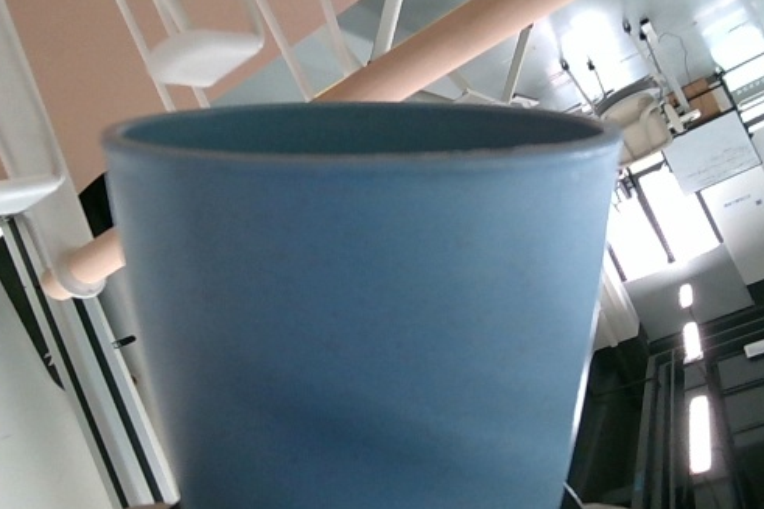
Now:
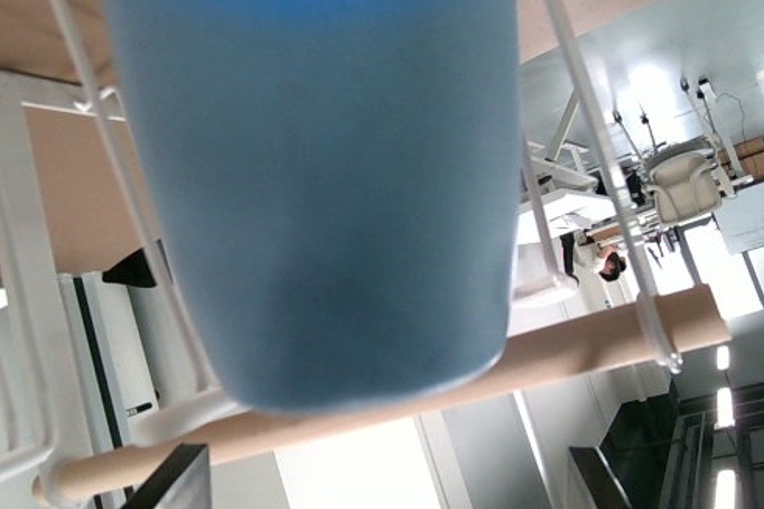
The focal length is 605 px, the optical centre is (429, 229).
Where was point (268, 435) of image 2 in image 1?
hidden
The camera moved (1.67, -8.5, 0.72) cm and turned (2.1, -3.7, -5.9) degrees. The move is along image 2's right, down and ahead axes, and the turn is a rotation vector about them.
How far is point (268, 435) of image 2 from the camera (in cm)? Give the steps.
In image 1: hidden, so can't triangulate
Estimated depth ≈ 18.3 cm
